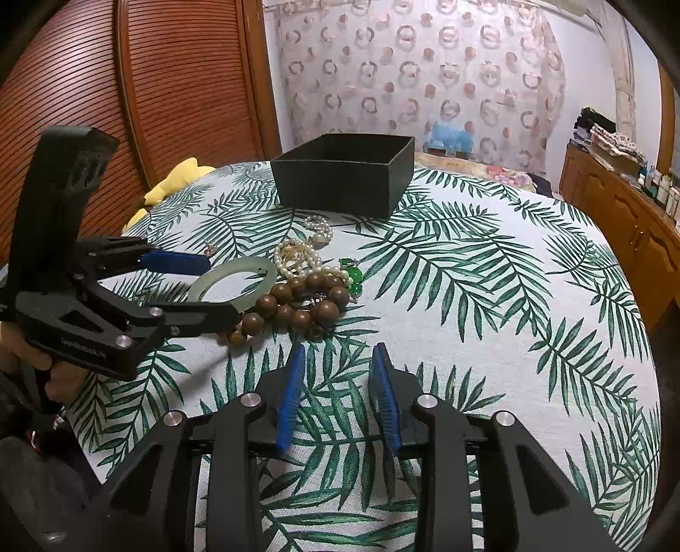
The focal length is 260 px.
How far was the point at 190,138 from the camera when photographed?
0.871 metres

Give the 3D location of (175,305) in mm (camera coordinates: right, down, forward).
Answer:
(-83, 9, 115)

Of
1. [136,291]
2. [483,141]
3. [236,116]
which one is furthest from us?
[483,141]

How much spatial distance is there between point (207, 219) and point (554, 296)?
1.227 ft

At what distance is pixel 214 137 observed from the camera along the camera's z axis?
99.3 centimetres

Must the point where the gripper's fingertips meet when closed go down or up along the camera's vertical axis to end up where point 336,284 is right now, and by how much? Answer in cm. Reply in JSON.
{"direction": "up", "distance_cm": 3.8}

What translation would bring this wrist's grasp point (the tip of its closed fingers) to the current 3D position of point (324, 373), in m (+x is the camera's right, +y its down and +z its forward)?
(-0.009, 0.011, 0.009)

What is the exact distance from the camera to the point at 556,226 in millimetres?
218

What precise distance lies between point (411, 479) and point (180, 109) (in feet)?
4.174

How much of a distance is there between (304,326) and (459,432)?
10.7 cm

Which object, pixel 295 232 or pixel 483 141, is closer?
pixel 295 232

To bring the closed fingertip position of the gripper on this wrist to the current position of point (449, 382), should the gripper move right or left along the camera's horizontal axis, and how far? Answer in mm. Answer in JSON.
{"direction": "right", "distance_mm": 58}

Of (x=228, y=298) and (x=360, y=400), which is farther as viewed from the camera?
(x=228, y=298)

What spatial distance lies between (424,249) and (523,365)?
12.1 centimetres

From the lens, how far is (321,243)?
22.0cm

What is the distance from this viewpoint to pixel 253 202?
1.014 feet

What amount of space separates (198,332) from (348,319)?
0.089m

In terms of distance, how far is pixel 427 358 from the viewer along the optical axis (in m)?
0.137

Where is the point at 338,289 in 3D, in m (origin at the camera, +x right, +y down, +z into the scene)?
(0.000, 0.002, 0.162)

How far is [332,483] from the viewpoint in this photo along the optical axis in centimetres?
9.5

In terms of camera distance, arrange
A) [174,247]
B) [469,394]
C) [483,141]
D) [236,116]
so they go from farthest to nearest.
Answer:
[483,141] > [236,116] > [174,247] > [469,394]

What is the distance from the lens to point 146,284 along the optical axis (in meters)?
0.215

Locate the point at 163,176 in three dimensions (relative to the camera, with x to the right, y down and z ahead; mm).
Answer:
(-705, -445, 811)

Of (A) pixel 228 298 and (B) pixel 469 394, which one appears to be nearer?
(B) pixel 469 394

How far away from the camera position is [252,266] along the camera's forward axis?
21.1cm

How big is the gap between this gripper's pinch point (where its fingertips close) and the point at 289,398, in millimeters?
49

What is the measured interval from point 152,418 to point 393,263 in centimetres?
20.5
